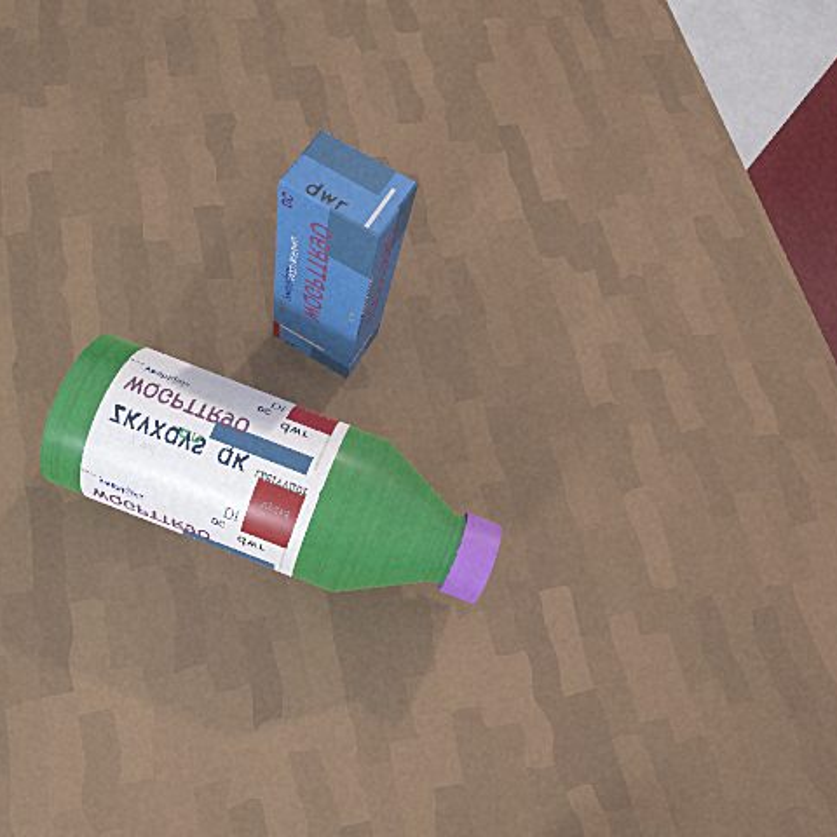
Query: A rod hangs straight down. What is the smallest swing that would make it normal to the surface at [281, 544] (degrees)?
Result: 58
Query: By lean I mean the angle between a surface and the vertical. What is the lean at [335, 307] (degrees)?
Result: 0
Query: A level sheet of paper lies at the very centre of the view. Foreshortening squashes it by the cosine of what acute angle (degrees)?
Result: 25
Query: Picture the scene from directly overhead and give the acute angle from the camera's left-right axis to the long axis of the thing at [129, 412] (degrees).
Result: 19
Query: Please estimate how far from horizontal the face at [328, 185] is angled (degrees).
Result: 0
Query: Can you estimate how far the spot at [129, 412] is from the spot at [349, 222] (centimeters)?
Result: 9.7
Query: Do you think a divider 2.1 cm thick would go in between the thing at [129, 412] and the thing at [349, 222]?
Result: Yep
